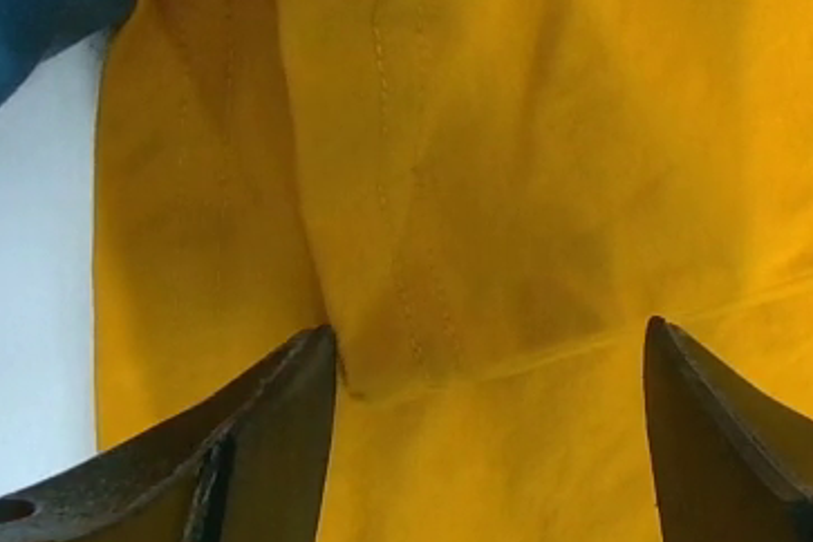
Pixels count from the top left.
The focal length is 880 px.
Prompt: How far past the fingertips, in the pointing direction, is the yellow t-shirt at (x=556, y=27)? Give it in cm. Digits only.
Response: 3.6

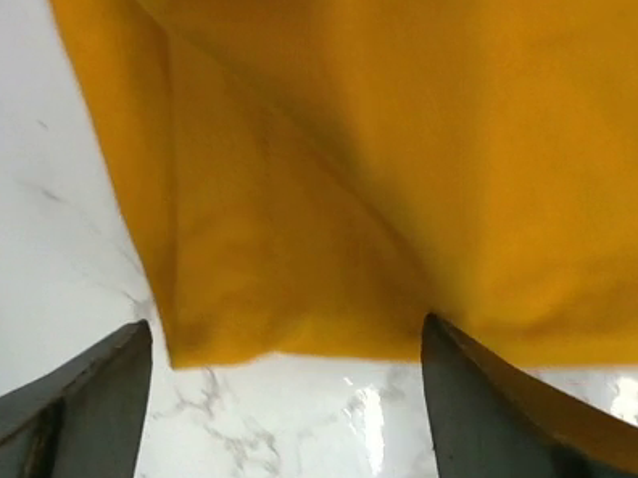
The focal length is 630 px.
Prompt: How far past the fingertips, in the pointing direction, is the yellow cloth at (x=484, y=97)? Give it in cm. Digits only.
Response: 2.0

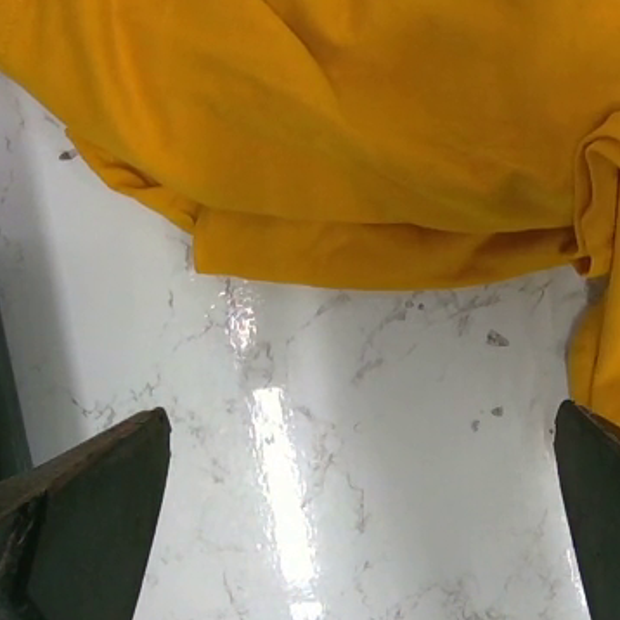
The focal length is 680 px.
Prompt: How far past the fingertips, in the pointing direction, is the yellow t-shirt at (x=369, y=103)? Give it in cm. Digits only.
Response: 15.1

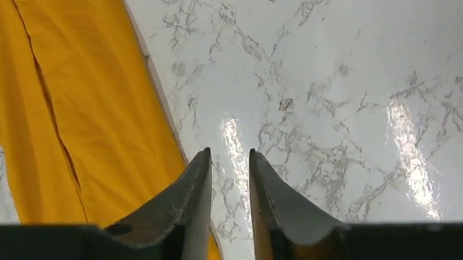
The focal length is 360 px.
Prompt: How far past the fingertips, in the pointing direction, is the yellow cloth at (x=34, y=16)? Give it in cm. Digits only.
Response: 20.8

